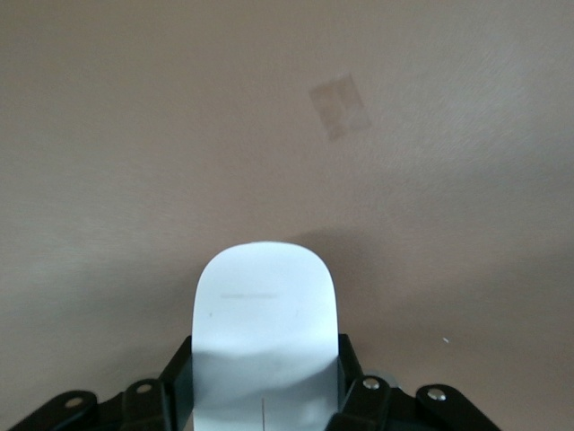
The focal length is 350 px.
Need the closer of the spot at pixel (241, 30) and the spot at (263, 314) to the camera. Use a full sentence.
Between the spot at (263, 314) and the spot at pixel (241, 30), the nearer to the camera turns out to be the spot at (263, 314).
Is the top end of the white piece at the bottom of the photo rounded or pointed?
The top end of the white piece is rounded.
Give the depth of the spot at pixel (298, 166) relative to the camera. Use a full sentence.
Judging by eye, the spot at pixel (298, 166) is 181 mm from the camera.
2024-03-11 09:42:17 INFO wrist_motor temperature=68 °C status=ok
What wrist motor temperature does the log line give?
The log line gives a wrist motor temperature of 68 °C.
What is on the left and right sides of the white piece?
There is a black arm on each side of the white piece.
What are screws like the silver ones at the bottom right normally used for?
Fastening parts together.
